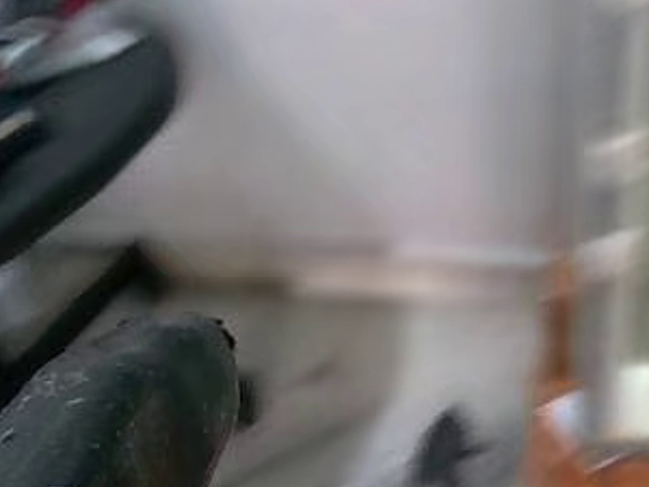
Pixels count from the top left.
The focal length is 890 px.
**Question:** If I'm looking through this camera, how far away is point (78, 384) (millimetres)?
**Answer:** 79

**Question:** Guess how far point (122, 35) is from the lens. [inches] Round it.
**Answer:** 36

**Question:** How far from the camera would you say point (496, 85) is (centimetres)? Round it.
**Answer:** 102

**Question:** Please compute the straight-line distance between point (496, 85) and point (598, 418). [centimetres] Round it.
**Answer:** 44

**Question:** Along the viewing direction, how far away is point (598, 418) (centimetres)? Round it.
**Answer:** 72

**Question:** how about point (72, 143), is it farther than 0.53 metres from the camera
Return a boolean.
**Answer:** True

